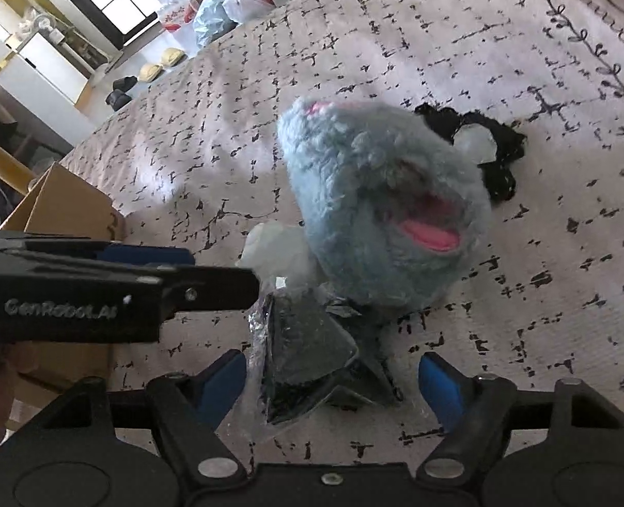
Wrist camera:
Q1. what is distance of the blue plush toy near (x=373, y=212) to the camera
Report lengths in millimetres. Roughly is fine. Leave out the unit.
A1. 146

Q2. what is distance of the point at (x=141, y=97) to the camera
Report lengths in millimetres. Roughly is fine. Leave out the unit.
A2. 512

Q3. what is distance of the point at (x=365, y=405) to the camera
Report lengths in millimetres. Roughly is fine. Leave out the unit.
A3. 165

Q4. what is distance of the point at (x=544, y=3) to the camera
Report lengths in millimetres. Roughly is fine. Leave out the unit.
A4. 217

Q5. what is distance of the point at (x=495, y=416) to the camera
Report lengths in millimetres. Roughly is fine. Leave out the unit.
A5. 68

